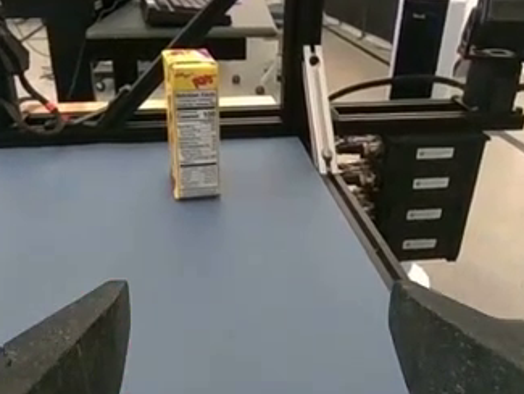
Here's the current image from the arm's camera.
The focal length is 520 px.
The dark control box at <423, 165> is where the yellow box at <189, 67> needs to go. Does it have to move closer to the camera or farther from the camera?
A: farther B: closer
A

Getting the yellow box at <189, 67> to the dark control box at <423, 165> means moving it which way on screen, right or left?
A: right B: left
A

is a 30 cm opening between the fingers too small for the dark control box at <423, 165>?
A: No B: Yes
A

